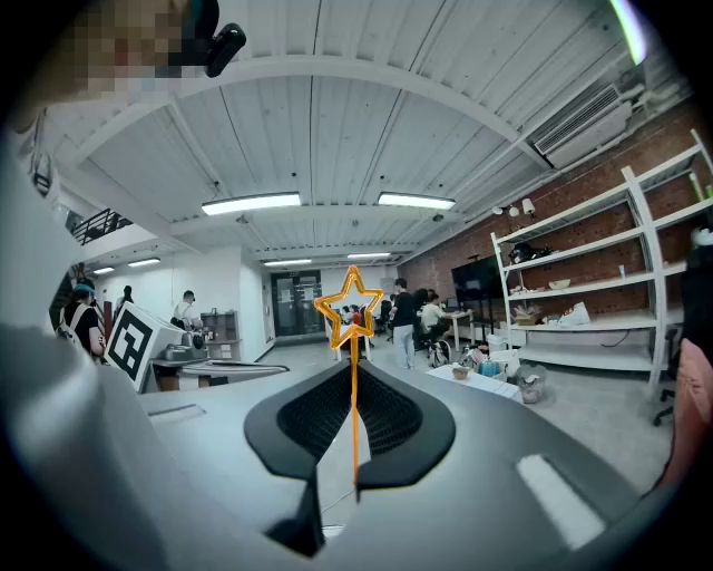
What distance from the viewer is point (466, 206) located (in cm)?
295.8

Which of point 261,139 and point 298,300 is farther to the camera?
point 298,300

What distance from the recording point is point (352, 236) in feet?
13.350

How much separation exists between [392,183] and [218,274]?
12.981 feet

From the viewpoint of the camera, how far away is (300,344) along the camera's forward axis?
5.231 meters

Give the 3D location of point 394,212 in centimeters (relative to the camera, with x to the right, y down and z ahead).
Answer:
(66.7, -123.6, 285.9)

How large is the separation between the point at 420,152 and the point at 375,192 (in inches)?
35.77

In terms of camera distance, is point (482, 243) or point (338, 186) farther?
point (482, 243)

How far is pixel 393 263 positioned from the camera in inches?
228.31

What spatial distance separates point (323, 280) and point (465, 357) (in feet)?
14.846

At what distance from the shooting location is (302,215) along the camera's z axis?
250.9 centimetres

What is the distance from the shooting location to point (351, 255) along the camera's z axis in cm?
446.6

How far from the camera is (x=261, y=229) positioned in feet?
9.842

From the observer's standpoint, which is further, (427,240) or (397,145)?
(427,240)

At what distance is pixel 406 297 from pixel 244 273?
3.602 meters

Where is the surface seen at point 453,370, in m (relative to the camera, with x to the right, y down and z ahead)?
(0.663, 0.615, 0.990)

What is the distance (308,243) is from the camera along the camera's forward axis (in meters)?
4.149

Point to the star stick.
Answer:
(353, 336)
